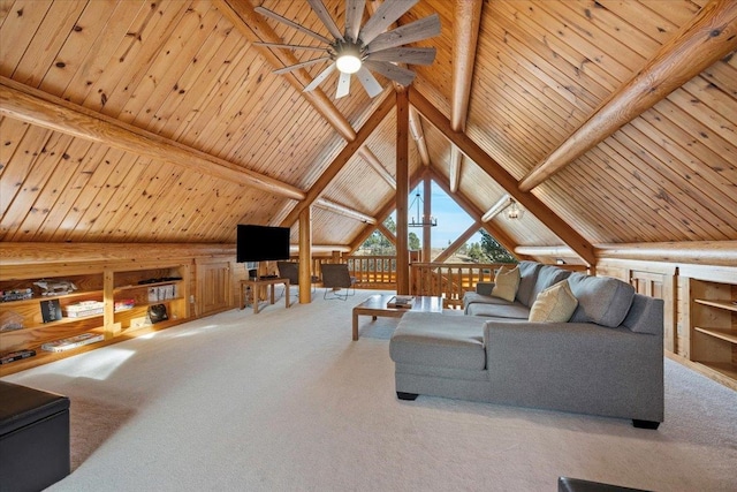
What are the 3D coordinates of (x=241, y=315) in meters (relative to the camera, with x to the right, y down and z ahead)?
(-2.03, 1.10, 5.27)

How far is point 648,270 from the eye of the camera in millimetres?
3660

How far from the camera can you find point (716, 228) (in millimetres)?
2707

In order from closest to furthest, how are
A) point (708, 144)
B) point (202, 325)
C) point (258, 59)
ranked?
point (708, 144) < point (258, 59) < point (202, 325)

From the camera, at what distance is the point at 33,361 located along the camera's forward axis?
121 inches

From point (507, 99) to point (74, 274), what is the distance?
201 inches

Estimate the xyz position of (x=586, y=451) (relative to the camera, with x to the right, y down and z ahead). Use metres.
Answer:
(1.18, 1.11, 1.79)

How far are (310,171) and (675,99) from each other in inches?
198

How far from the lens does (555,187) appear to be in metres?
4.34

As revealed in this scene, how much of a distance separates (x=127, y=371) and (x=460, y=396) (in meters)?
2.84

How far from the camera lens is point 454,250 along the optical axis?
9.95 metres

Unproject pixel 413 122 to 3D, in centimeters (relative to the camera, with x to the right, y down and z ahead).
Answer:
(92, -250, 669)

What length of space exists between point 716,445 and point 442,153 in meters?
7.38

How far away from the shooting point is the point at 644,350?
200cm

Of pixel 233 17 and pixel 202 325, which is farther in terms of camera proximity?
pixel 202 325

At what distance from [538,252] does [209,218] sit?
22.6ft

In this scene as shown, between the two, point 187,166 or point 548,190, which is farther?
point 548,190

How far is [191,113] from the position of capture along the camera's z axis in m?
3.38

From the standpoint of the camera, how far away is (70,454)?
1.74m

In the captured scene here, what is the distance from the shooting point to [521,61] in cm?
293

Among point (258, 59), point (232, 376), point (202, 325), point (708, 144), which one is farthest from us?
point (202, 325)

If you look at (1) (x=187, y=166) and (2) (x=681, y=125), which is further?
(1) (x=187, y=166)

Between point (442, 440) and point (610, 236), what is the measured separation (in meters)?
3.81
